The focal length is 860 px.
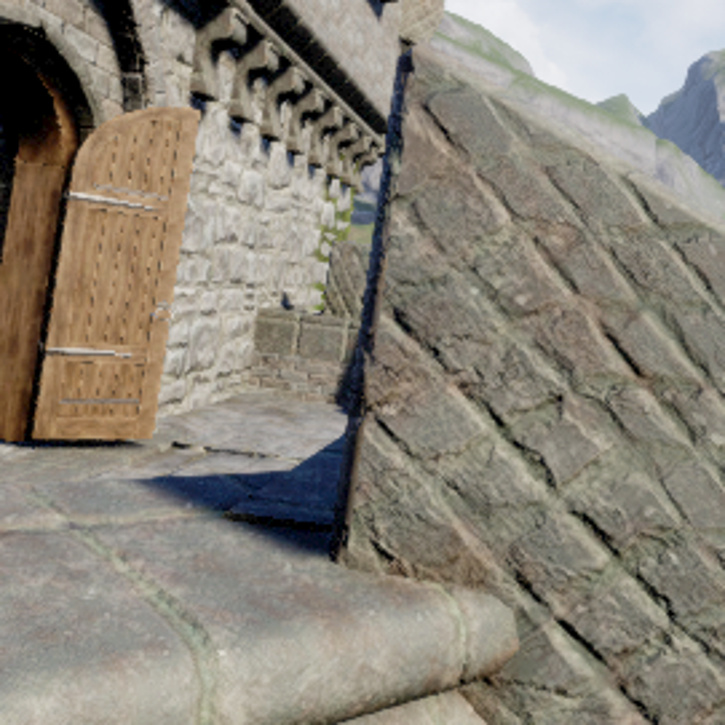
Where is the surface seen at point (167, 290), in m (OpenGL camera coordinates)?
(-1.46, 0.61, -7.24)

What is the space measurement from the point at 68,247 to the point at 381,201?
5668mm

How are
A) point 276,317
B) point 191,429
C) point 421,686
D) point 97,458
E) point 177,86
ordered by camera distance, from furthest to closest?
point 276,317 > point 191,429 > point 177,86 > point 97,458 > point 421,686

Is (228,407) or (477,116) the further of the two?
(228,407)

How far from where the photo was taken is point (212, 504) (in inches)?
80.9

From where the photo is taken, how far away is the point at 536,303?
156cm

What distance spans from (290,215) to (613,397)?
10.6m

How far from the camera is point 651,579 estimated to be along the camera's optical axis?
1.55 meters

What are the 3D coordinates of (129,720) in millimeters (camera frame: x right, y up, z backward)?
(-277, -448, -1238)

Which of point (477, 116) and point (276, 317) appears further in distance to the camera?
point (276, 317)

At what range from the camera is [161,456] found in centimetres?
749

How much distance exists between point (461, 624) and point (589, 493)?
1.05ft

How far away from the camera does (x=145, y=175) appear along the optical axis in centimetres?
747

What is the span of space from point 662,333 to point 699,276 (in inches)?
5.0

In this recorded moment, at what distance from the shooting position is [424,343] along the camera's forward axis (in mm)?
1613

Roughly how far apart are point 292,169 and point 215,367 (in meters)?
3.06

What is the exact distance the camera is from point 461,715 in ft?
5.32

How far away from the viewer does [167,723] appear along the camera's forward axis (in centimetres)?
126

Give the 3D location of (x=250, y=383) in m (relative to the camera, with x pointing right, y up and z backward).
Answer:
(-1.29, -0.21, -11.32)

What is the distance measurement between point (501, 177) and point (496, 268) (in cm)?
17

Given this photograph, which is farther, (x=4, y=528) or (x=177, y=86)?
(x=177, y=86)

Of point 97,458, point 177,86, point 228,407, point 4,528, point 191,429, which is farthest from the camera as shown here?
point 228,407

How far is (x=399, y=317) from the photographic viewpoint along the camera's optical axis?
1619mm
